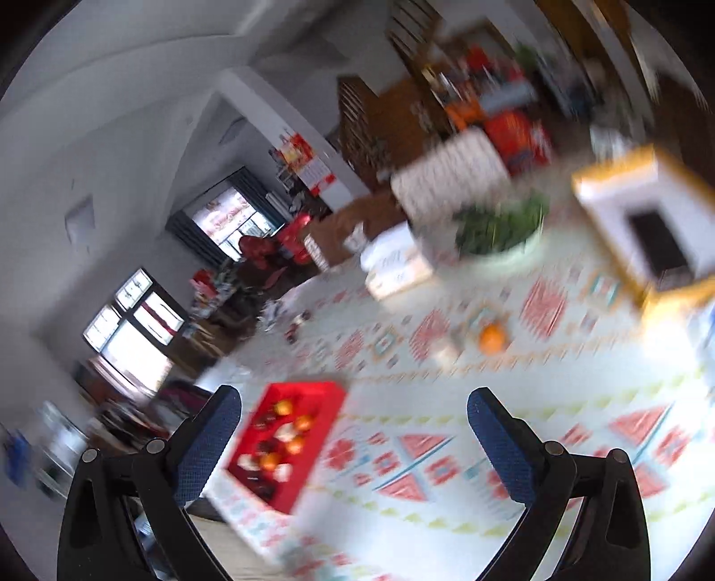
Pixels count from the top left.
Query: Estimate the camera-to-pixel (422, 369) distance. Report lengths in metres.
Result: 0.38 meters from the camera.
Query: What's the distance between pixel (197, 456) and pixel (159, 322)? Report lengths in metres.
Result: I get 5.72 meters.
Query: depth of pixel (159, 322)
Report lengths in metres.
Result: Approximately 4.39 meters.
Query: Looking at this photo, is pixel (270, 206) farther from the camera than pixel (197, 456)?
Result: yes
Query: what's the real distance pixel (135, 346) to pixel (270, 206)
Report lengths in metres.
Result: It comes to 4.90 meters.
